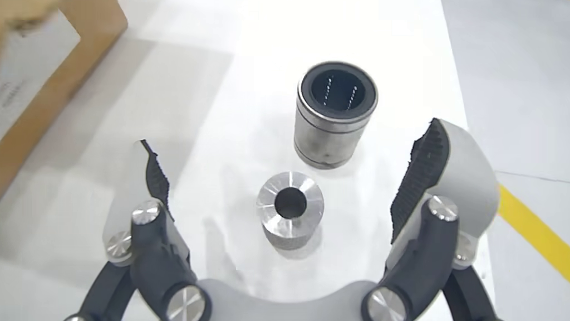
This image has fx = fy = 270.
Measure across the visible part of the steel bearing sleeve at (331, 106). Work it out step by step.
Physical size ≈ 8.0 cm
Edges: (305, 161), (352, 64)
Size in pixels = √((352 - 305)² + (161 - 64)²) = 108 px
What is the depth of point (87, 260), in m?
0.174
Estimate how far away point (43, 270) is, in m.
0.169
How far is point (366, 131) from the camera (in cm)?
23.1
